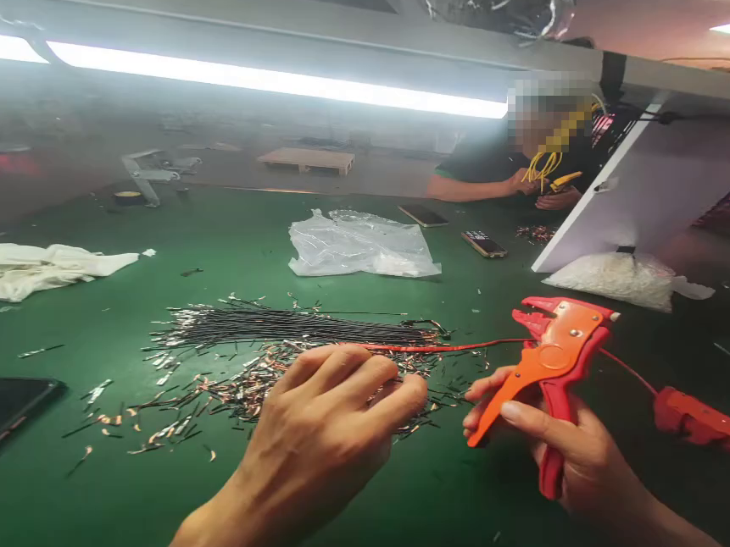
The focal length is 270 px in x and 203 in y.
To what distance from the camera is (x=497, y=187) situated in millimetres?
742

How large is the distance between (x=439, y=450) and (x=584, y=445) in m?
0.133

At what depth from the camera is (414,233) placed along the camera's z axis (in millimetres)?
577

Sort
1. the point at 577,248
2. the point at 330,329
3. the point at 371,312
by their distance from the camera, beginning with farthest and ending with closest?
the point at 577,248 > the point at 371,312 > the point at 330,329

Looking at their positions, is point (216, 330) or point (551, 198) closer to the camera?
point (216, 330)

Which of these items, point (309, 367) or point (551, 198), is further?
point (551, 198)

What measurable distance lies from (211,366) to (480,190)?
82.7cm

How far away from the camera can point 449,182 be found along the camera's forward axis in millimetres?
829

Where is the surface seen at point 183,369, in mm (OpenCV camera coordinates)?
(-186, 134, 313)

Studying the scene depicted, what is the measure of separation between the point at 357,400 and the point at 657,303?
0.539 m

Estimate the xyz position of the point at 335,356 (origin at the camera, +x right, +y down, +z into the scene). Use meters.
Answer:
(-0.016, 0.062, 0.155)

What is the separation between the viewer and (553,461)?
0.497 feet

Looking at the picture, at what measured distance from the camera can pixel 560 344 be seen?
0.592 ft

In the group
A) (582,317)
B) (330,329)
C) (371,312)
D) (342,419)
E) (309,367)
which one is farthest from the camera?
(371,312)

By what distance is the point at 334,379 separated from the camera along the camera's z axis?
0.148m

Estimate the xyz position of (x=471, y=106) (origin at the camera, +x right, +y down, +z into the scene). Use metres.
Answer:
(0.085, -0.178, 0.206)

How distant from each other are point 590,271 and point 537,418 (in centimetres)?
38.0

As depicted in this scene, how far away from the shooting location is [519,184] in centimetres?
68.7

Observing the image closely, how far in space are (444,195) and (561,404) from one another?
31.94 inches

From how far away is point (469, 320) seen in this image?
1.218ft

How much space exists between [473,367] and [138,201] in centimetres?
85.4

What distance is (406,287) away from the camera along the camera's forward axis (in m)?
0.438

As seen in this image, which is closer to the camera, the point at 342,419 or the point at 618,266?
the point at 342,419
